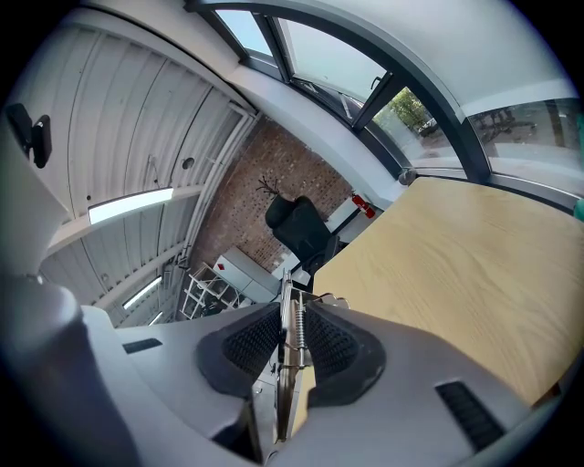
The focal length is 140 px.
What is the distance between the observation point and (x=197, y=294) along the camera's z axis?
345.8 centimetres

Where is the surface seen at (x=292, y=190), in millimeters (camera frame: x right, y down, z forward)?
(-14, -848, 2556)

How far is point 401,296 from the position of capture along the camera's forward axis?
23.0cm

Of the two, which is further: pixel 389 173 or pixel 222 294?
pixel 222 294

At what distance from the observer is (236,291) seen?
11.677 feet

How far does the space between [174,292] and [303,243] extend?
19.183 feet

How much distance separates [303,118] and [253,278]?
287.6 cm

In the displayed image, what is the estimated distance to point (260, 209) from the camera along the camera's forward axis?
279.2 cm

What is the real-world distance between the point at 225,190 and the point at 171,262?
2887 millimetres

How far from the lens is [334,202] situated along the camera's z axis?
2.52 metres

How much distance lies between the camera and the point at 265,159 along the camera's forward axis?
2.41 metres

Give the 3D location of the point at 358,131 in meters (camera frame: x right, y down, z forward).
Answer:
(0.623, -0.989, 1.075)

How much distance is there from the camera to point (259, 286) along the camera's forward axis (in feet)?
9.36

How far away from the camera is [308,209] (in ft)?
3.41

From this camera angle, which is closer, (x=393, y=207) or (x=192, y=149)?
(x=393, y=207)

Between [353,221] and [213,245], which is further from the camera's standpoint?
[213,245]

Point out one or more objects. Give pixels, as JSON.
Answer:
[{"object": "clip", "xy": [285, 360]}, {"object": "table", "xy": [474, 265]}]

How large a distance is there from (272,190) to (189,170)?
1.65 metres
